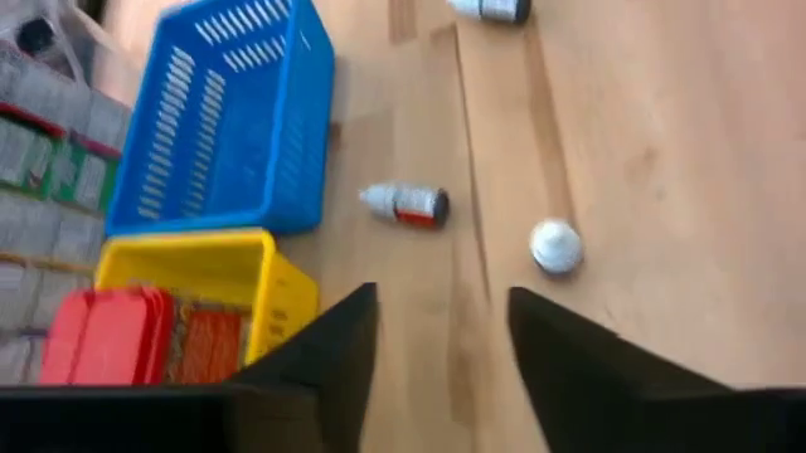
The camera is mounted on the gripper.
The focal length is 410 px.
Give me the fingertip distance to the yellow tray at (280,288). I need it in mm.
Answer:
101 mm
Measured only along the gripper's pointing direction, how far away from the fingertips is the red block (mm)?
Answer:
35 mm
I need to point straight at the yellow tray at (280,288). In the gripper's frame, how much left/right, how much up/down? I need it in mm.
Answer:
left by 68 mm, then down by 33 mm
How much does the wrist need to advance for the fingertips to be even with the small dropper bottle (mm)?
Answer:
95 mm
